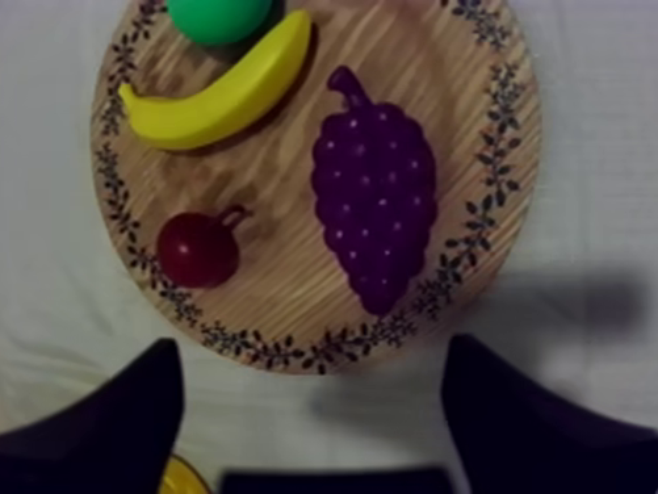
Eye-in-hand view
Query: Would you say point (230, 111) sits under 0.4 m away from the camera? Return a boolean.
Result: True
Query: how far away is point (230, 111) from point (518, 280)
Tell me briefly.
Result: ~0.202 m
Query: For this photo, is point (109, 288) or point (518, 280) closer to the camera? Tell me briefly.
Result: Point (518, 280) is in front.
